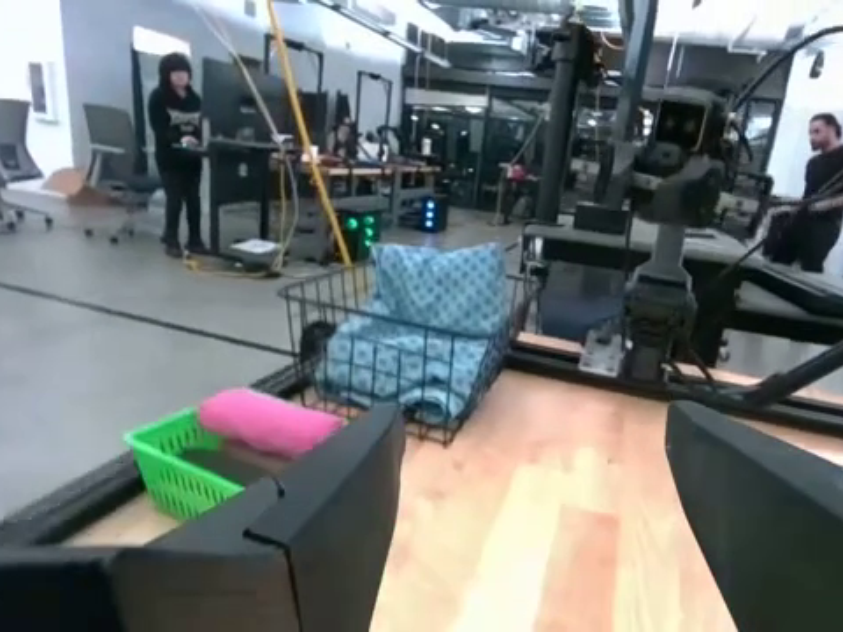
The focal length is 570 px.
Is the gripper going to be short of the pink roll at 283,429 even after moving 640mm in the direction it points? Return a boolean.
false
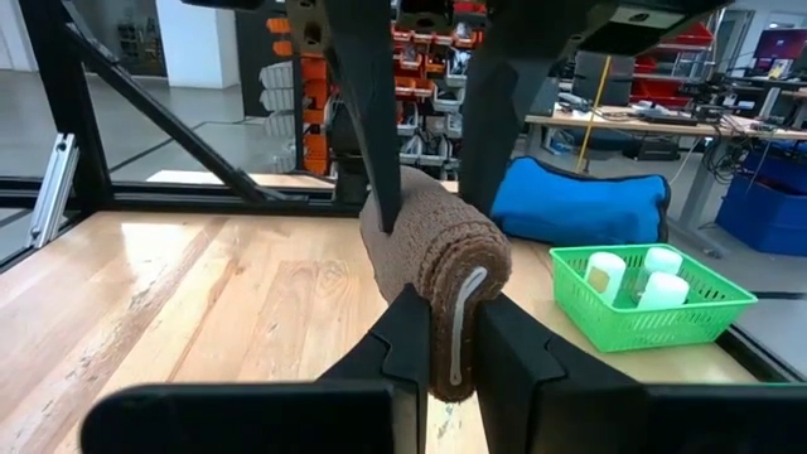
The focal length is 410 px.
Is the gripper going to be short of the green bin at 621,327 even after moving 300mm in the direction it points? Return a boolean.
false
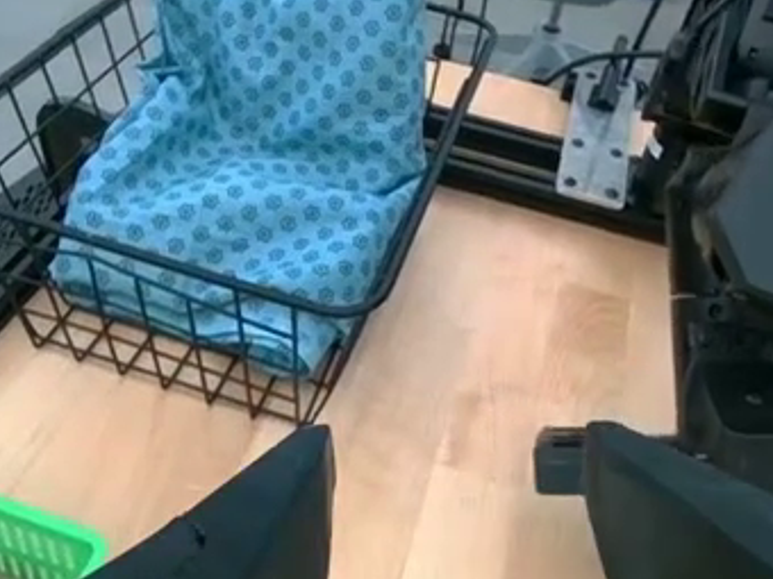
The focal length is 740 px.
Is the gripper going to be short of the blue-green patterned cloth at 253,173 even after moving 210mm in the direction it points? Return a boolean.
true
